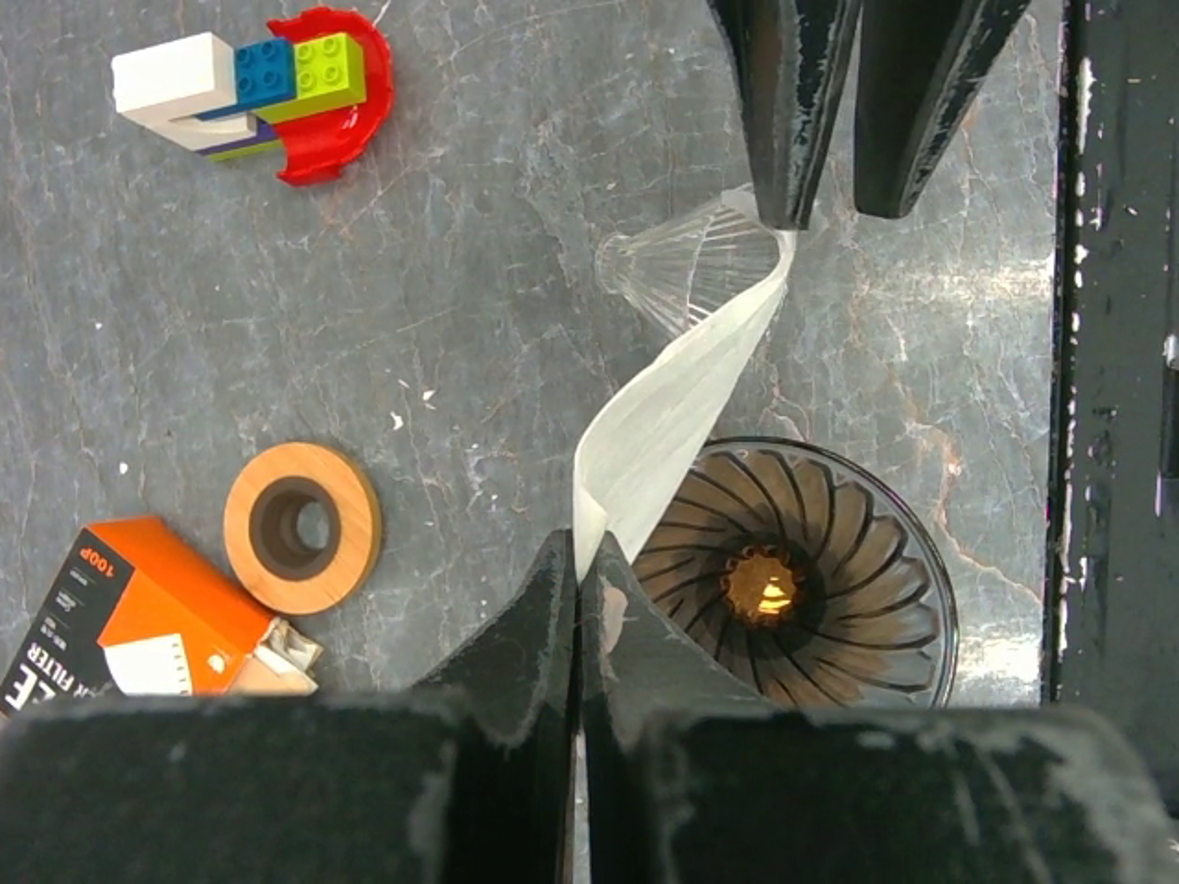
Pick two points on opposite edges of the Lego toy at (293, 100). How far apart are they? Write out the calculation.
True size ≈ 14.1 cm
Edge pixels: (156, 132), (391, 78)
Size in the image = √((391 − 156)² + (132 − 78)²) = 241 px
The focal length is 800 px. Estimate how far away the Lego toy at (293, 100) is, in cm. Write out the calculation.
Distance from the camera = focal length × true size ÷ size in the image = 800 × 14.1 ÷ 241 = 46.8 cm
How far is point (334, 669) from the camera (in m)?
0.481
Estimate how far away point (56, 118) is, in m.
0.543
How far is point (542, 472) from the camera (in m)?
0.450
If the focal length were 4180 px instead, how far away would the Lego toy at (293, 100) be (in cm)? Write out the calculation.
Distance from the camera = focal length × true size ÷ size in the image = 4180 × 14.1 ÷ 241 = 244.6 cm
